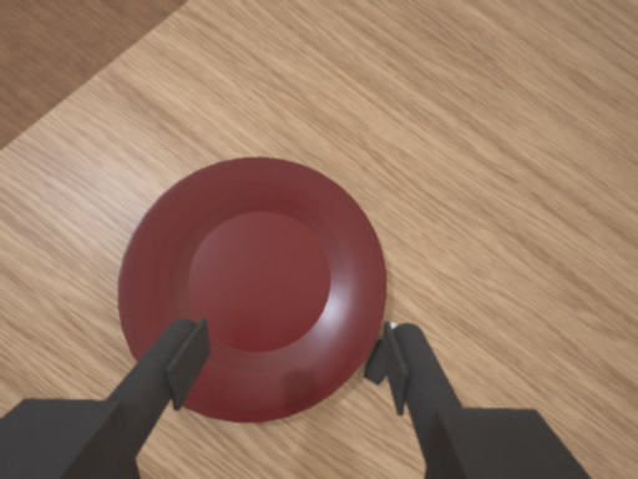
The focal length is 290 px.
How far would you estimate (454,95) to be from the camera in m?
0.281

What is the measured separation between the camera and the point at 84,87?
0.228m

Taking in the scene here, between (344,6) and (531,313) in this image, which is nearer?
(531,313)

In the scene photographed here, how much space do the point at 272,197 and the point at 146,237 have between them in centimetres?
8.9

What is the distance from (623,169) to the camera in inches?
11.45

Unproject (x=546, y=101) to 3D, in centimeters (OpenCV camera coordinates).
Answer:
(23.1, -14.0, 29.6)

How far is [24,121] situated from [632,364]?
1.739 m

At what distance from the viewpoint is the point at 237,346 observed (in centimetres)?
19.7

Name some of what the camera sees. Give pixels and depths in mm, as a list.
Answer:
- plug (375, 363): 201 mm
- plate (257, 285): 209 mm

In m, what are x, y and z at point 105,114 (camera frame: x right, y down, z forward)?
(-0.165, -0.097, 0.225)

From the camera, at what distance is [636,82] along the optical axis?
323 millimetres

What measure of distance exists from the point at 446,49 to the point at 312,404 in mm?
341

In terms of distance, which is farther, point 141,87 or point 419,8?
point 419,8

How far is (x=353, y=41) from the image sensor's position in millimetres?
277

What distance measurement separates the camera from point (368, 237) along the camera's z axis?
8.53 inches

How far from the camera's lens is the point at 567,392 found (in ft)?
0.750

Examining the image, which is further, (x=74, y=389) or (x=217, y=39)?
(x=217, y=39)

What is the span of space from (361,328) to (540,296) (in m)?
0.162
